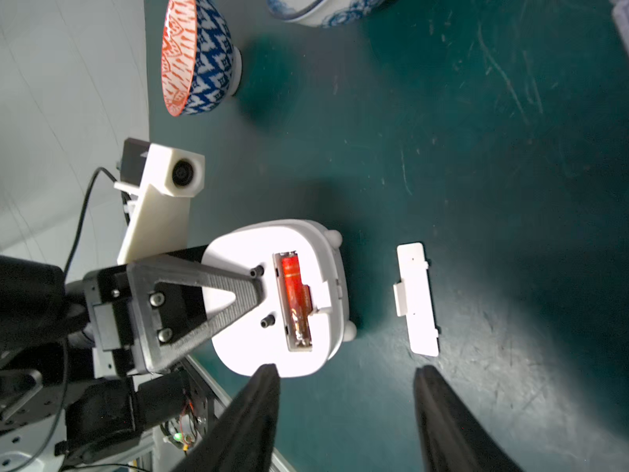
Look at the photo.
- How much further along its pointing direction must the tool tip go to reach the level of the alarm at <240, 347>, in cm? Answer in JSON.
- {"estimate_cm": 5.9}
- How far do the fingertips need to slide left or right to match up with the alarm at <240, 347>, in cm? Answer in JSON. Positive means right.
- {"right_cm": -6.4}
